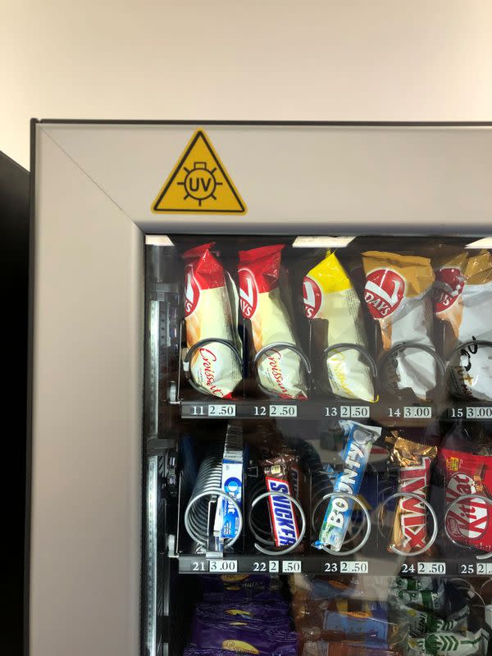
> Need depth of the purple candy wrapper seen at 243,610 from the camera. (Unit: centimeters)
87.6 centimeters
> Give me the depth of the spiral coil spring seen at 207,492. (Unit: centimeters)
80.1 centimeters
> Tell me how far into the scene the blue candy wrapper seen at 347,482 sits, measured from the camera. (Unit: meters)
0.835 meters
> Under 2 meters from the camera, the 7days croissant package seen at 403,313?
yep
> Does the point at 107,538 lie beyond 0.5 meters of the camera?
yep
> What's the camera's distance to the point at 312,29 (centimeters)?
110.0 centimeters
